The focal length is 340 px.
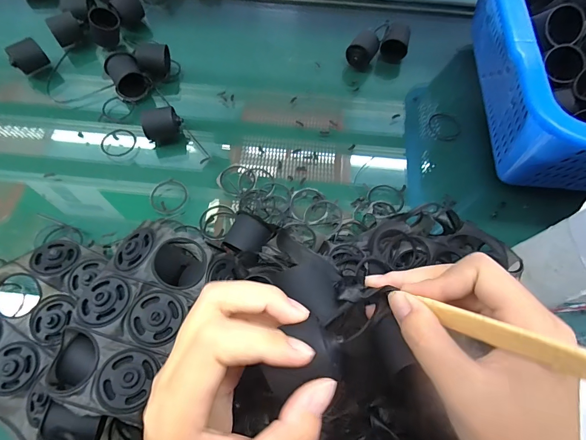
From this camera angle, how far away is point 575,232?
22.7 cm

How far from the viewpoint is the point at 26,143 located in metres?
0.824

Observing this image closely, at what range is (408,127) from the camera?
51.5 centimetres

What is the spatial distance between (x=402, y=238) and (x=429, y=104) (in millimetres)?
292

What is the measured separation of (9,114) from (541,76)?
970 millimetres

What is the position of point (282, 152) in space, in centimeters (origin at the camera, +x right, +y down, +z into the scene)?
(-2.3, -14.2, 72.2)

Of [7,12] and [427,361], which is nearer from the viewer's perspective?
[427,361]

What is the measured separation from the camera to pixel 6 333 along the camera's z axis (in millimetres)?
243

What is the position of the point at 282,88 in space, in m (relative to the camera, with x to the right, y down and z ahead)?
(-0.023, -0.293, 0.761)

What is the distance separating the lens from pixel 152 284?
217 millimetres

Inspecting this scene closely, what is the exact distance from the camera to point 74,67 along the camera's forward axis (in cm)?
42.2

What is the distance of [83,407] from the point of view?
181 millimetres

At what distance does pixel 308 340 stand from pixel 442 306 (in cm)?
6.8

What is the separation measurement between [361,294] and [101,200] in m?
1.057

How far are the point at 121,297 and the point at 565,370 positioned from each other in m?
0.226

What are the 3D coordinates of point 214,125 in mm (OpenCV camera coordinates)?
(-177, -214, 770)

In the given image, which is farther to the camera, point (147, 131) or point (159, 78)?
point (159, 78)

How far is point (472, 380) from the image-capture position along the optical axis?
0.484ft

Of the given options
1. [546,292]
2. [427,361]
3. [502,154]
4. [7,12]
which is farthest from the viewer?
[7,12]

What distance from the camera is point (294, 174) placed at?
686 millimetres

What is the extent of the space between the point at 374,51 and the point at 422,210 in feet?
0.716

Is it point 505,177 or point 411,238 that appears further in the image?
point 505,177

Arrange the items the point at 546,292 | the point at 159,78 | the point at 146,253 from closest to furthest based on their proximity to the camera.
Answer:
the point at 146,253, the point at 546,292, the point at 159,78
